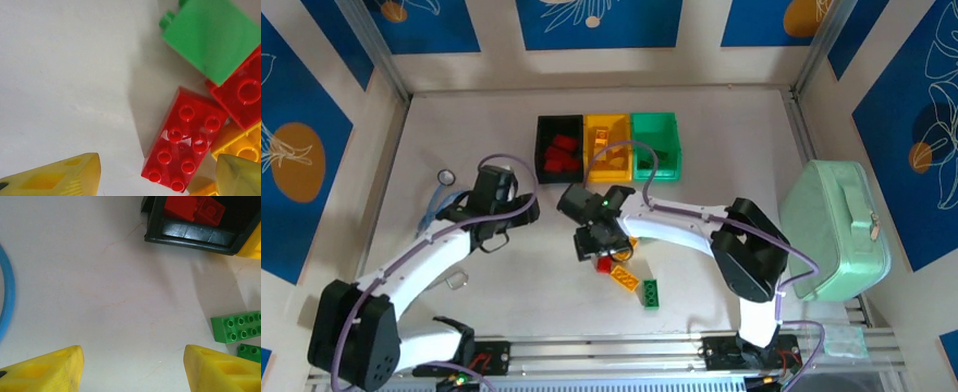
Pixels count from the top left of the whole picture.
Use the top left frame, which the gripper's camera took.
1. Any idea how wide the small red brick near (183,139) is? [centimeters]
3.0 centimetres
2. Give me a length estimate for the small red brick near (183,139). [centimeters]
6.4 centimetres
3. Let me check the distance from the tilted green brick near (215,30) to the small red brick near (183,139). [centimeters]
6.5 centimetres
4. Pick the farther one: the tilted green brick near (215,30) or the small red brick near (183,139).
the small red brick
